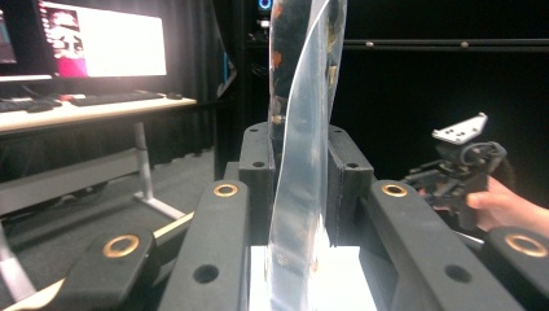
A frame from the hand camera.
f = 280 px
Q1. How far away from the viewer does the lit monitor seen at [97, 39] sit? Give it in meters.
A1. 1.422 meters

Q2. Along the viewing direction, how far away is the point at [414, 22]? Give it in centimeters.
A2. 104.2 centimeters

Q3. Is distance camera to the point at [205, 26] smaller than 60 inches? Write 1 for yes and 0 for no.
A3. 0

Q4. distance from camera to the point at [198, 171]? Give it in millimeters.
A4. 2338 millimeters

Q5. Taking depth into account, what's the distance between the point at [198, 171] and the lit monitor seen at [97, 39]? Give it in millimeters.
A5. 1204 millimeters

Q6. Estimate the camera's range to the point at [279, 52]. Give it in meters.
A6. 0.085 meters

